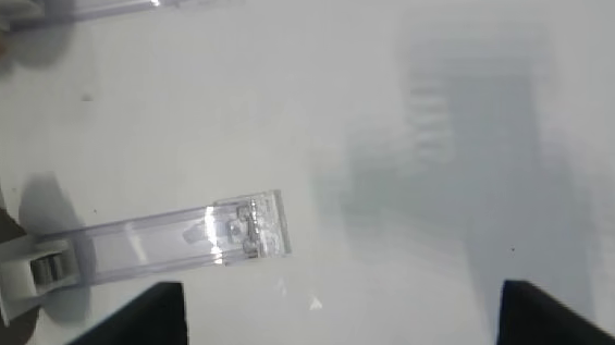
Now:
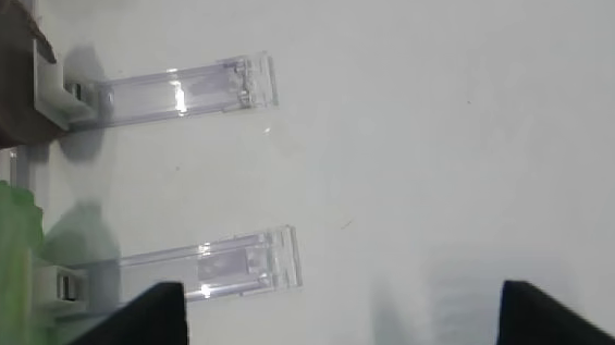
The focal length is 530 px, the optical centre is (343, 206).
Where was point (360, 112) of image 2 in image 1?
[388, 264]
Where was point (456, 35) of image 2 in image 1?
[507, 163]
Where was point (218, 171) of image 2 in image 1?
[228, 334]
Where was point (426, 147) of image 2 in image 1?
[461, 307]
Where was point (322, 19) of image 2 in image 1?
[341, 138]
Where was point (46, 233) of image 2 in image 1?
out of view
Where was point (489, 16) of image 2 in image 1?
[550, 138]
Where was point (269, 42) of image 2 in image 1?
[276, 172]
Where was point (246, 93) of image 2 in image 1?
[253, 239]
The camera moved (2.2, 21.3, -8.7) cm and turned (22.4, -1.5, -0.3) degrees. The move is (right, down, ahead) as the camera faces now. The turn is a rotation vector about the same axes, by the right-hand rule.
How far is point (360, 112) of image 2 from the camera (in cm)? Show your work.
In image 1: (388, 264)
Lens distortion: small
With the camera's turn undone = (388, 264) rotated by (-22.4, 1.5, 0.3) degrees = (408, 496)
Shift in y = 496 - 112 = 384 px
Pixels from centre = 496 - 206 = 290 px
Depth = (focal length * move down - pixels from centre * move ahead) / shift = (530 * 21.3 - 290 * (-8.7)) / 384 = (11289 - (-2523)) / 384 = 13812 / 384 = 36.0 cm
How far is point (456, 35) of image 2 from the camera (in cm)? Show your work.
In image 1: (507, 163)
Lens distortion: small
With the camera's turn undone = (507, 163) rotated by (-22.4, 1.5, 0.3) degrees = (530, 377)
Shift in y = 377 - 35 = 342 px
Pixels from centre = 377 - 206 = 171 px
Depth = (focal length * move down - pixels from centre * move ahead) / shift = (530 * 21.3 - 171 * (-8.7)) / 342 = (11289 - (-1487.7)) / 342 = 12776.7 / 342 = 37.4 cm
